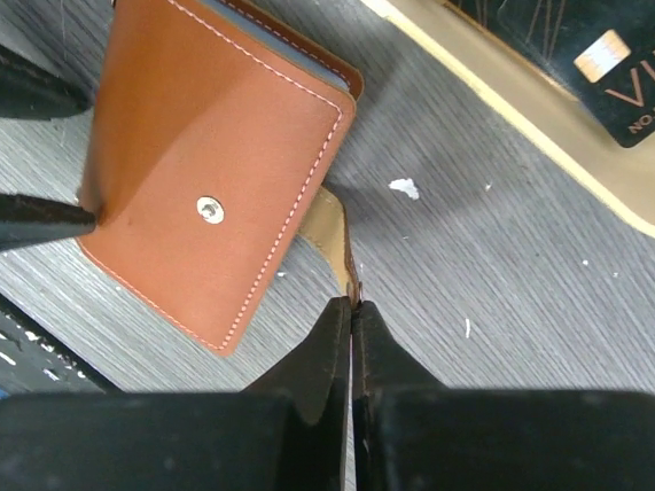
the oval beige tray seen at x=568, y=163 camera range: 11 centimetres
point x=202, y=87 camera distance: 13 centimetres
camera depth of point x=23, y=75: 15 centimetres
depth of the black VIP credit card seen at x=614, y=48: 12 centimetres
